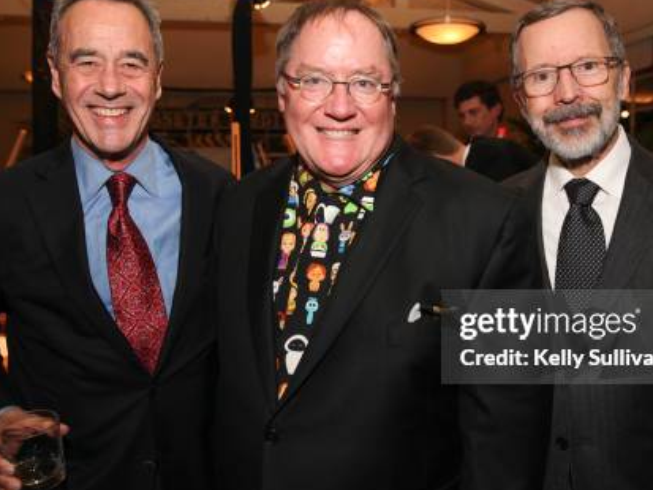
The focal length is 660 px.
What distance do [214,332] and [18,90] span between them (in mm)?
14672

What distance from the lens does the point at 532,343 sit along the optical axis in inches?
56.3

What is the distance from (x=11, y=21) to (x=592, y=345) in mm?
13915

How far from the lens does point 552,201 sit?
1733 millimetres

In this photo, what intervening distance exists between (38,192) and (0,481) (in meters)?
0.67

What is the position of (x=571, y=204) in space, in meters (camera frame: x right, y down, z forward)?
(0.63, -0.10, 1.66)

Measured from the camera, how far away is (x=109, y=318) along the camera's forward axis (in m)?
1.57

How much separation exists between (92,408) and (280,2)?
10.9 metres

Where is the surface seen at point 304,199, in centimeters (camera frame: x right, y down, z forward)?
(-5, -11, 164)

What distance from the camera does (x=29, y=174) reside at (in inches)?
67.3

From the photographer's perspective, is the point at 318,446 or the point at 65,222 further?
the point at 65,222

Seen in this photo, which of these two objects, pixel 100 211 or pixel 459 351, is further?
pixel 100 211

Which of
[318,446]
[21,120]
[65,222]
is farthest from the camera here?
[21,120]

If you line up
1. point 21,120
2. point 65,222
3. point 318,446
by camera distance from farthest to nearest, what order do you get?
point 21,120 → point 65,222 → point 318,446

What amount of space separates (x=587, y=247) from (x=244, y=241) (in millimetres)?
836

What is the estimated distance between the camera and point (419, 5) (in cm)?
1406

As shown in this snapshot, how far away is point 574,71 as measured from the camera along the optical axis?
5.58ft

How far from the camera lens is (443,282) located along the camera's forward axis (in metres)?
1.40

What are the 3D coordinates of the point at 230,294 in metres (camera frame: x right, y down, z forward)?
(-0.22, 0.12, 1.55)

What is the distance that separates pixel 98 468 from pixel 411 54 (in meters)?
14.8

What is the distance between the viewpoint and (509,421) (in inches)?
53.6

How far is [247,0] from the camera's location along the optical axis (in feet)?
15.7
